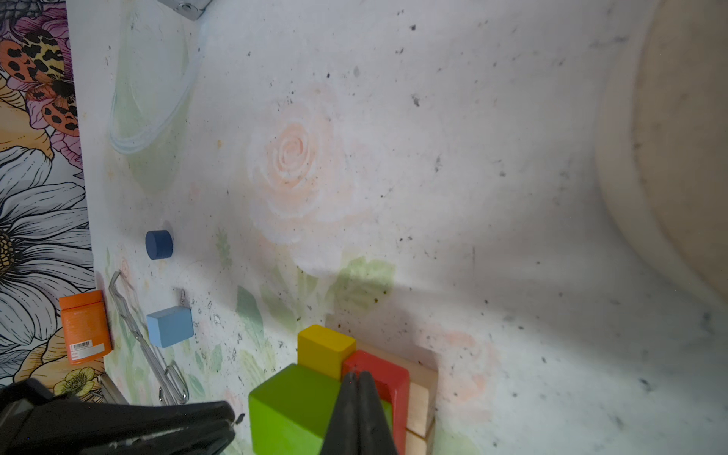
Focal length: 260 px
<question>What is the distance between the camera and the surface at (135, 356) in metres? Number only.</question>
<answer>0.399</answer>
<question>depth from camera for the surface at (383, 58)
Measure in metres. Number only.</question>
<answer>0.128</answer>
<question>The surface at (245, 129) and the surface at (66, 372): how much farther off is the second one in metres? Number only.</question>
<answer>0.306</answer>
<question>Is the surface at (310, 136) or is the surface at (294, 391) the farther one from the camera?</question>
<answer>surface at (310, 136)</answer>
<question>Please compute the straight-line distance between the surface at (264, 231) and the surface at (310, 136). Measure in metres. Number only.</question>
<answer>0.076</answer>
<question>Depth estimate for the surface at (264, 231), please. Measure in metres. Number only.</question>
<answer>0.194</answer>
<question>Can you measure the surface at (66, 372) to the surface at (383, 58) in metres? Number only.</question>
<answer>0.768</answer>
